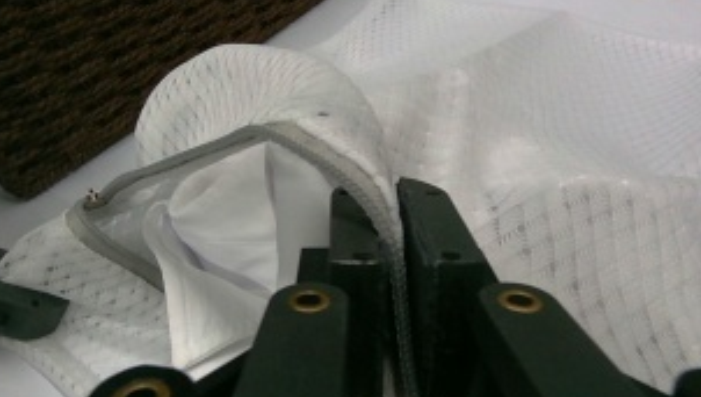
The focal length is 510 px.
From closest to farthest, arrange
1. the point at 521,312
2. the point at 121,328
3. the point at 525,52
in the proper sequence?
the point at 521,312, the point at 121,328, the point at 525,52

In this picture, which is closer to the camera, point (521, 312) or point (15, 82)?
point (521, 312)

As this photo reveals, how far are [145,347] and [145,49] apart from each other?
0.167m

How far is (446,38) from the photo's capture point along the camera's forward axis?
334mm

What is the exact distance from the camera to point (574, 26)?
0.330 meters

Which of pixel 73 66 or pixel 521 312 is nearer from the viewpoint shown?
pixel 521 312

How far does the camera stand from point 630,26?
32.4cm

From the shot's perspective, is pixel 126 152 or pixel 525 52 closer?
pixel 126 152

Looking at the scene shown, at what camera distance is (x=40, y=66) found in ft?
0.781

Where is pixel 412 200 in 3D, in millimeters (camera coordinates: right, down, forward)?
(12, 0, 96)

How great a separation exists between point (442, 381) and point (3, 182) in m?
0.261

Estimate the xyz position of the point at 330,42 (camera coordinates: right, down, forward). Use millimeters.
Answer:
(-13, -106, 340)

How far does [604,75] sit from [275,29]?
21.3 cm

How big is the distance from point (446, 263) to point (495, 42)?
28.2cm

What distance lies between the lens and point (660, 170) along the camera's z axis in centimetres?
23.7

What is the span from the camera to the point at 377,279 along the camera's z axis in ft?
0.260

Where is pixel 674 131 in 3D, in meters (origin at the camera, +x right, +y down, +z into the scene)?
(0.164, -0.034, 0.256)

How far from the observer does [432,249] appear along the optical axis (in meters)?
0.079

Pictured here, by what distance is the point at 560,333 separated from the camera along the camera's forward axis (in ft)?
0.204

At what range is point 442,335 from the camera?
0.077 m

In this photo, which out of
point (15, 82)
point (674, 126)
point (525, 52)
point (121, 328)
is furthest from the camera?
point (525, 52)

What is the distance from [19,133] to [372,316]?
0.239 metres

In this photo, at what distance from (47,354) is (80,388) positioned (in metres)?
0.023
